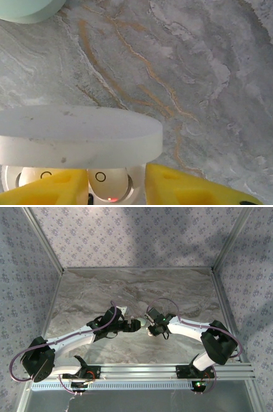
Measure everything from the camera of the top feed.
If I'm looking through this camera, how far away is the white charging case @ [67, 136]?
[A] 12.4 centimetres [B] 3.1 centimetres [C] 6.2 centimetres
[C]
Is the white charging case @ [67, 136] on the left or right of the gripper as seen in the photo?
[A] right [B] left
[B]
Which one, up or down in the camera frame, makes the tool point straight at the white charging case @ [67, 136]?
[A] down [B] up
[B]
